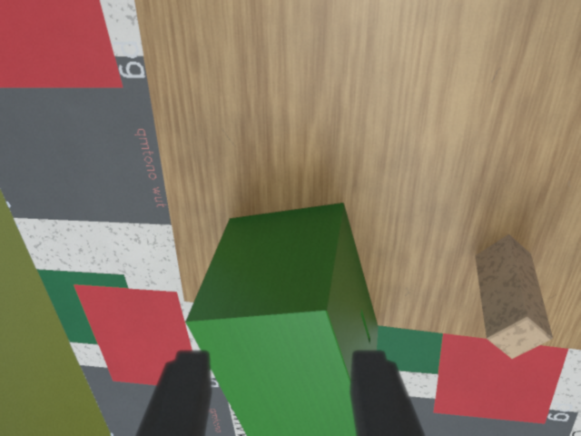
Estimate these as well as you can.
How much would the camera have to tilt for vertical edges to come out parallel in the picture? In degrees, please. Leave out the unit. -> 52
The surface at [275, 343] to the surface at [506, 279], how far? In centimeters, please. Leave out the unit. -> 11.4
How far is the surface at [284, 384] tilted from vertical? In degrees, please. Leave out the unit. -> 90
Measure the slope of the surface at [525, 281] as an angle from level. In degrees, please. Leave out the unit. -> 90
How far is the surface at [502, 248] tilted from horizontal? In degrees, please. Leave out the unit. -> 90
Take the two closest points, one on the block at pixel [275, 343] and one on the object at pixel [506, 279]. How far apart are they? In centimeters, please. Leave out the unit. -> 6.1
